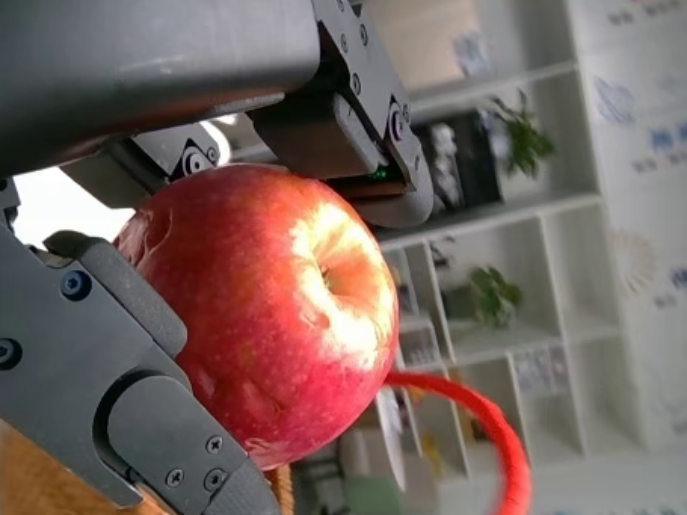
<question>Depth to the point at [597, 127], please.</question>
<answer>Looks like 3.19 m.</answer>
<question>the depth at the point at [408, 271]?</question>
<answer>Its depth is about 3.74 m.</answer>
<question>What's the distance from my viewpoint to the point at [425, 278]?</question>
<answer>The point at [425, 278] sits about 3.74 m away.</answer>
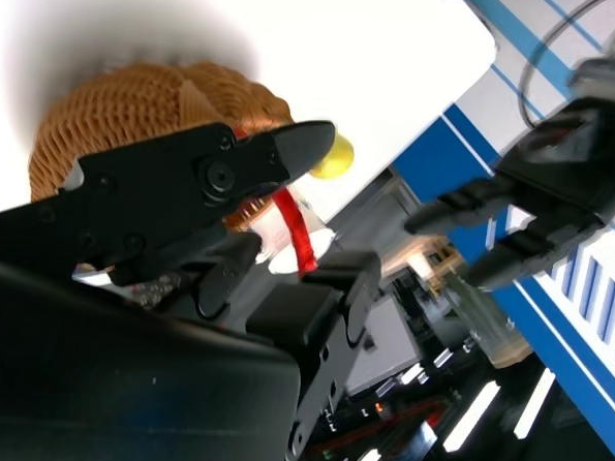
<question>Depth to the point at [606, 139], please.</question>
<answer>Looks like 0.29 m.</answer>
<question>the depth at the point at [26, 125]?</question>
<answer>Its depth is about 0.30 m.</answer>
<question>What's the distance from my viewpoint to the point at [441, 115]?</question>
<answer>The point at [441, 115] sits about 1.10 m away.</answer>
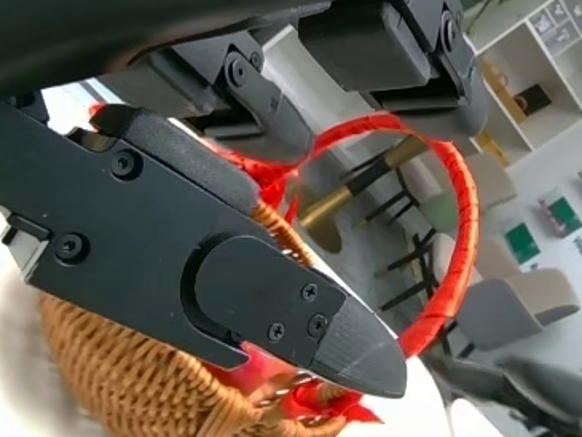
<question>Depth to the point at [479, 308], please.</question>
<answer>Looks like 2.75 m.</answer>
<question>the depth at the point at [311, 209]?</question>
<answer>Its depth is about 2.92 m.</answer>
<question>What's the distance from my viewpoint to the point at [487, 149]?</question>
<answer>The point at [487, 149] sits about 3.96 m away.</answer>
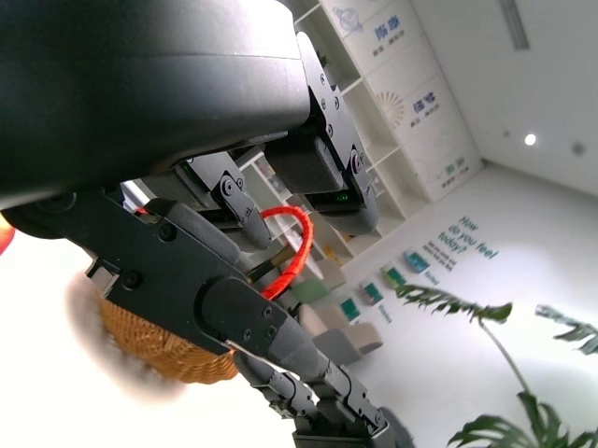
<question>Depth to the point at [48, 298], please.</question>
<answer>Looks like 0.34 m.</answer>
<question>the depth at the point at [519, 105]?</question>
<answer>Its depth is about 2.93 m.</answer>
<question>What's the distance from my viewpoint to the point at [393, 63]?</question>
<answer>The point at [393, 63] sits about 3.38 m away.</answer>
